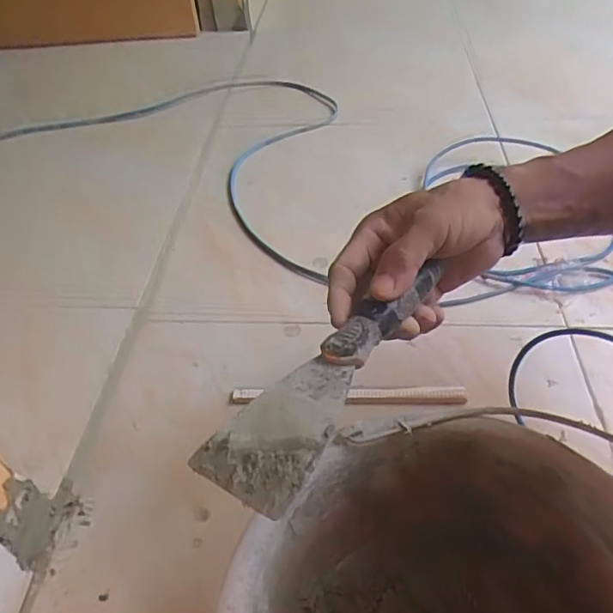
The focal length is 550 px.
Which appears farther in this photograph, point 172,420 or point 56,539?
point 172,420

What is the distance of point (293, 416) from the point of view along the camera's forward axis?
0.979 ft

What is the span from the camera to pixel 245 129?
3.279ft

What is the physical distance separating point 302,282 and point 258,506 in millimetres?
450

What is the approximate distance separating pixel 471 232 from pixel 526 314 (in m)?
0.333

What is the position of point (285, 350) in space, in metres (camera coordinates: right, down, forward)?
(-0.024, 0.050, 0.623)

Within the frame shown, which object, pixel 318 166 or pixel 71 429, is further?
pixel 318 166

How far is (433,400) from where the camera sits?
555 millimetres

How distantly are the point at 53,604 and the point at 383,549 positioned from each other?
27.0 centimetres

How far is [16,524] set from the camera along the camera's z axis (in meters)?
0.439

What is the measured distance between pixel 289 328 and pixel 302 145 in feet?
1.431

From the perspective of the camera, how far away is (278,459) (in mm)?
275

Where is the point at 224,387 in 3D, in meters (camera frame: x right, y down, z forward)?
(-0.088, 0.087, 0.586)

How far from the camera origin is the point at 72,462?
51.3 cm

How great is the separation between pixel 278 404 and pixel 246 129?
792 mm

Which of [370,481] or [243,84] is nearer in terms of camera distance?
[370,481]

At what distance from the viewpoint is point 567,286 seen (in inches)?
25.43

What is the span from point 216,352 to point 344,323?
1.020 ft

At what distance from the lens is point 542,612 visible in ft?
1.164

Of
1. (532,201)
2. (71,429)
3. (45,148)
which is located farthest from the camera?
(45,148)

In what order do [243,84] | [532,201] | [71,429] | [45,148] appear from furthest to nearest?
[243,84]
[45,148]
[71,429]
[532,201]

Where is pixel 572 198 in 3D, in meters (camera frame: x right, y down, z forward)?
(0.179, -0.073, 0.369)

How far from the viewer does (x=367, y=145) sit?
105.0 cm
